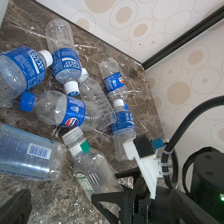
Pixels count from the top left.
> Please report the left/right offset of the barcode label at pixel column 39, row 151 from the gripper. Give it in mm.
From here, 85 mm left.
> How far to go forward till I'm level with the barcode label at pixel column 39, row 151 in mm?
99 mm along the approach axis.
